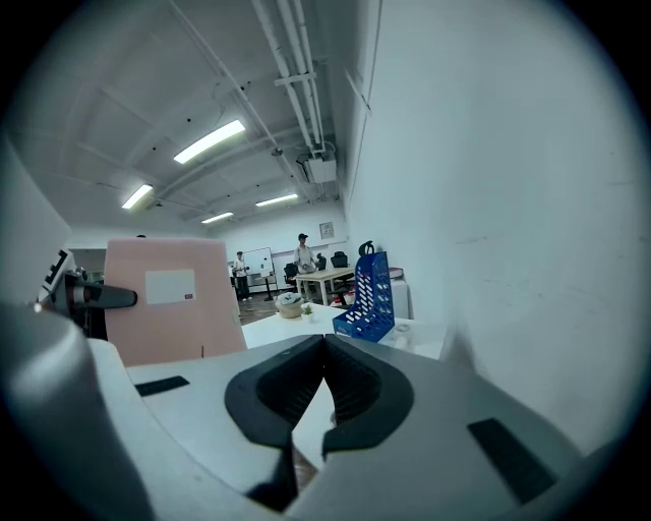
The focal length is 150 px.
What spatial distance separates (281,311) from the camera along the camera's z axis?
909 mm

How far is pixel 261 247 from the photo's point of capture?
5.581 meters

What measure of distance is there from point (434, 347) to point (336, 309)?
0.611 m

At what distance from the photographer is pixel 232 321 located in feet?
1.028

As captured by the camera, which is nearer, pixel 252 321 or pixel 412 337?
pixel 412 337

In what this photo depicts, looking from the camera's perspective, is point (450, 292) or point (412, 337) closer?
point (412, 337)

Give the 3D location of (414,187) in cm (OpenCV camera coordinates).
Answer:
(45.3, -34.4, 65.7)

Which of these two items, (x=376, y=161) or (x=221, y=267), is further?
(x=376, y=161)

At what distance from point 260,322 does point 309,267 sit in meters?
2.880

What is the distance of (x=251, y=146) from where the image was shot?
2591 mm

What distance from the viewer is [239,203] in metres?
4.835

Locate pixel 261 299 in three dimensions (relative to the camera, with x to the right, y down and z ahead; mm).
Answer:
(-2090, 1457, 4932)

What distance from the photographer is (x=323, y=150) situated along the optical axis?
229.0cm

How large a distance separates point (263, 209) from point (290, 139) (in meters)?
3.263

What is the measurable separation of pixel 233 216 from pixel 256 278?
261.2 centimetres

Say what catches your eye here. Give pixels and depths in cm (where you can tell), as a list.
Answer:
- file holder (367, 296): 59.6 cm
- folder (168, 300)

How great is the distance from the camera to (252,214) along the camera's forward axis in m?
5.516

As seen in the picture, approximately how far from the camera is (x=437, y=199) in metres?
0.501
